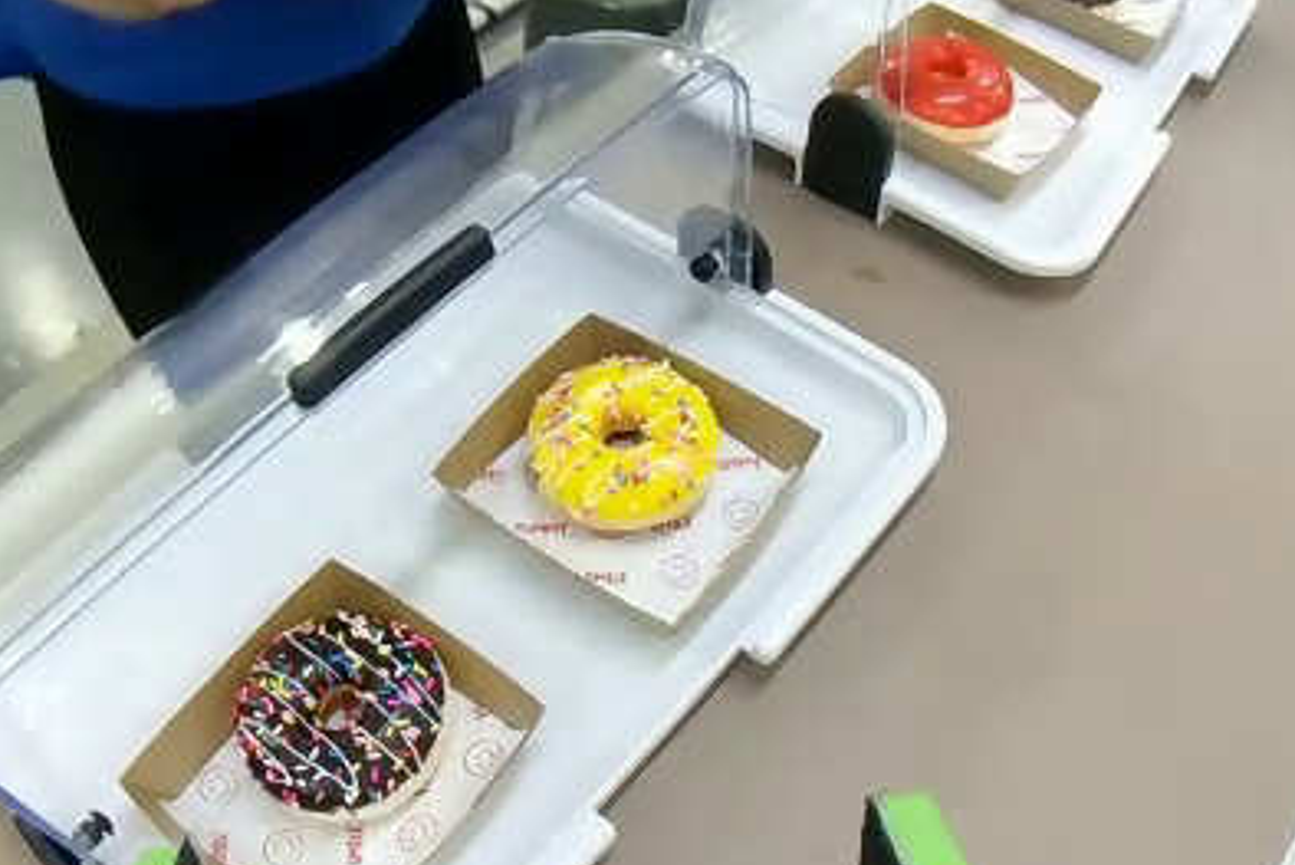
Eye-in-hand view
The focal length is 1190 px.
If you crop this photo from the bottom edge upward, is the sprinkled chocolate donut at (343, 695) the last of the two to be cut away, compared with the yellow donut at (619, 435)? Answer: No.
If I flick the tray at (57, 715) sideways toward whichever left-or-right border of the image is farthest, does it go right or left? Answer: Right.
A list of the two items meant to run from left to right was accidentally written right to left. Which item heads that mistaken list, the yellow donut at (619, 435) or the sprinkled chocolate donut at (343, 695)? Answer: The yellow donut.
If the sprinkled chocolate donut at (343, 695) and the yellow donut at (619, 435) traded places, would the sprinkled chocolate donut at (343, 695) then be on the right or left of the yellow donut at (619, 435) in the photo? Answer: Right.
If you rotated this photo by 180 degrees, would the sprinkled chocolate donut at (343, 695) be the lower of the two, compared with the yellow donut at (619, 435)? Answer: No.
